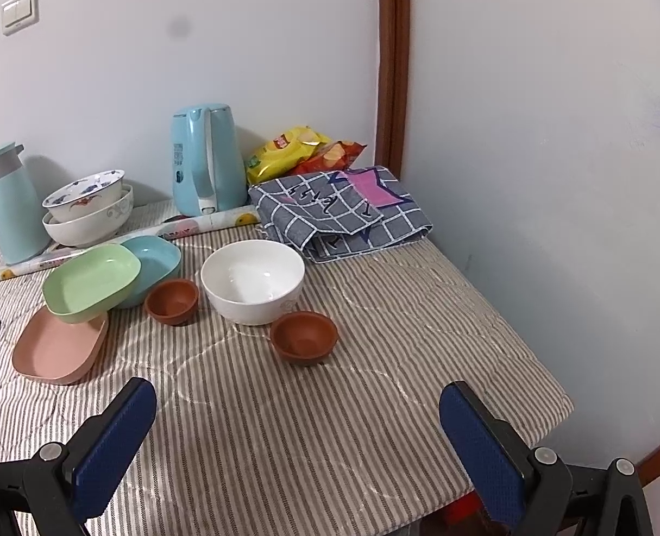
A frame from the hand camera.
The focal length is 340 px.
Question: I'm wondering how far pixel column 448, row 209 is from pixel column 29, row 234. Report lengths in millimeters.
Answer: ~865 millimeters

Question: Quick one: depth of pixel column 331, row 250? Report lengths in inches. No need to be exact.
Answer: ~20 inches

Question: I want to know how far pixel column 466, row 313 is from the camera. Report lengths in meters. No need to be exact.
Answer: ~0.43 meters

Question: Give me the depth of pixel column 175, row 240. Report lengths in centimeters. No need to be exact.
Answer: ~53 centimeters

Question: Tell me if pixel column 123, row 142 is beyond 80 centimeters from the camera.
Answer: No

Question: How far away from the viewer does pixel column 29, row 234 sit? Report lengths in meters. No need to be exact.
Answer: ~0.46 meters

